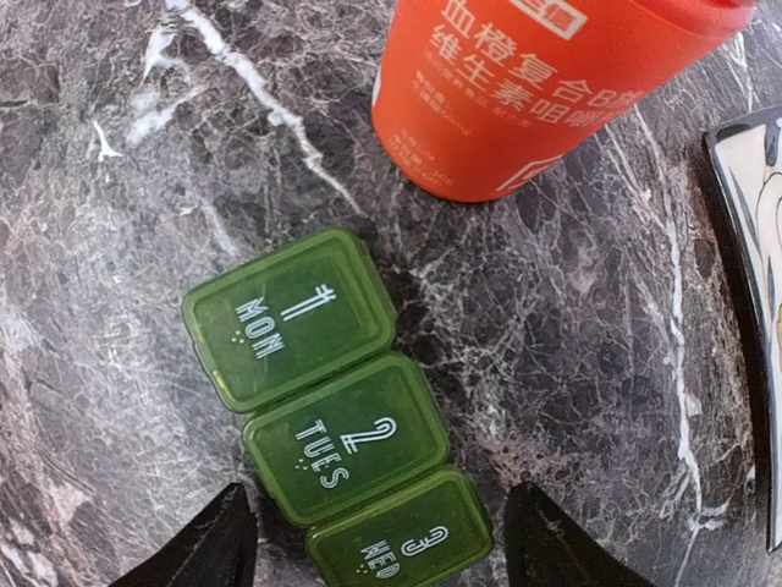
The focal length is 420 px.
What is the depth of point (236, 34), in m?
0.11
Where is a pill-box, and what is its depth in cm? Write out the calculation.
Position in the image: (302, 312)
Endpoints: (202, 360), (378, 278)
Span in pixels = sqrt((378 - 202)^2 + (360 - 278)^2) = 194 px
Physical span: about 4.0 cm
Depth = focal length * physical span / span in pixels = 420 * 4.0 / 194 = 8.7 cm
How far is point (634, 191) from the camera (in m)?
0.13
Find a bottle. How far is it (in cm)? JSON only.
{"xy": [493, 88], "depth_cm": 6.0}
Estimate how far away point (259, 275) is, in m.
0.08
